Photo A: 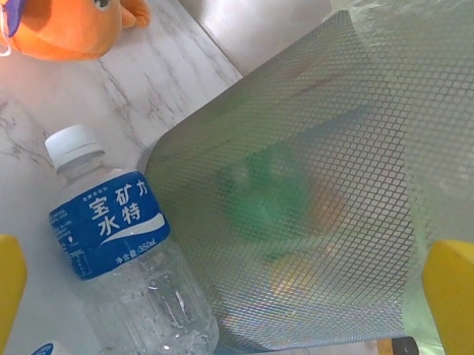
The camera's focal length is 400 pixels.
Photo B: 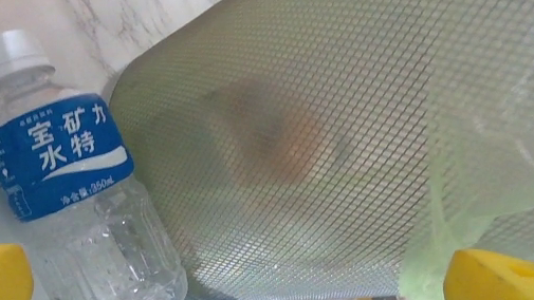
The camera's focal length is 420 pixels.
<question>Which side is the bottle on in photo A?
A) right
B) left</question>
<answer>B)</answer>
